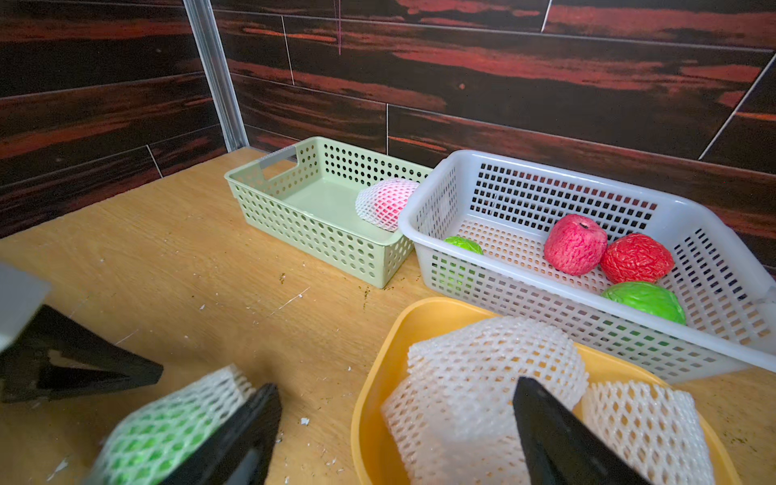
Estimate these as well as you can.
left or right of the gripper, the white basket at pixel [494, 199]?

Right.

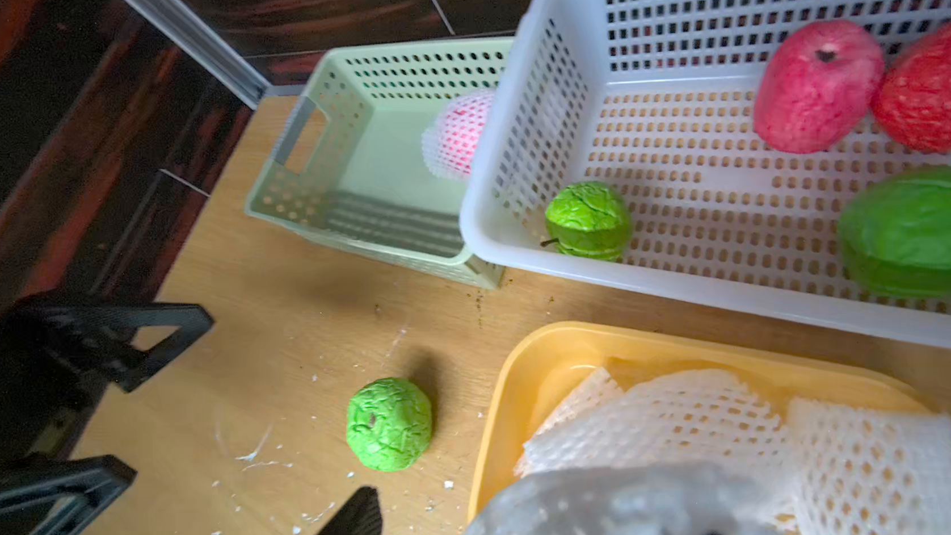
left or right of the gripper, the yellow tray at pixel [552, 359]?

Right.

